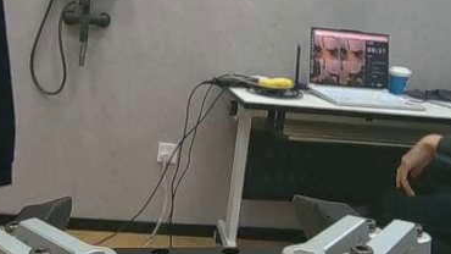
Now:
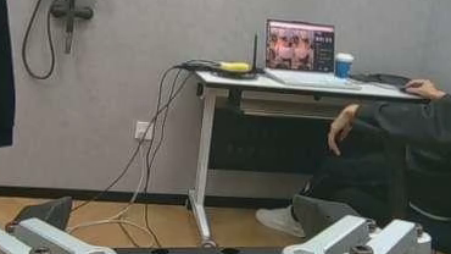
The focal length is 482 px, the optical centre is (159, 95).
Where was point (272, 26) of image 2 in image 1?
[317, 35]
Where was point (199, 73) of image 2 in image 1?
[232, 90]
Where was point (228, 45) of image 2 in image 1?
[265, 57]
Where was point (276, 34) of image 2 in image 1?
[321, 45]
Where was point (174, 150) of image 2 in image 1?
[202, 176]
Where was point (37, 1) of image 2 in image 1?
[47, 6]
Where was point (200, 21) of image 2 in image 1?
[232, 29]
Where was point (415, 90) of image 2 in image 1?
out of view
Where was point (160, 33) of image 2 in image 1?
[186, 43]
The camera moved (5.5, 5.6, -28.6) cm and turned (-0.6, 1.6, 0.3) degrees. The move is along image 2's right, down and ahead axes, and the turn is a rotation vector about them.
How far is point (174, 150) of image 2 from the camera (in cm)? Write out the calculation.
Match in image 1: (202, 176)
Lens distortion: small
Without the rotation = (202, 176) rotated by (0.6, -1.6, -0.3) degrees = (189, 170)
Shift in y = 170 - 150 = 20 px
Pixels from centre = 170 - 95 = 75 px
Depth = (focal length * move down - pixels from centre * move ahead) / shift = (482 * 5.6 - 75 * (-28.6)) / 20 = (2699.2 - (-2145)) / 20 = 4844.2 / 20 = 242.2 cm
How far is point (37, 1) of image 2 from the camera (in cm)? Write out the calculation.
Match in image 1: (47, 6)
Lens distortion: small
Without the rotation = (47, 6) rotated by (0.6, -1.6, -0.3) degrees = (32, 1)
Shift in x = 32 - 37 = -5 px, too small to triangulate
Estimated depth ≈ 224.3 cm
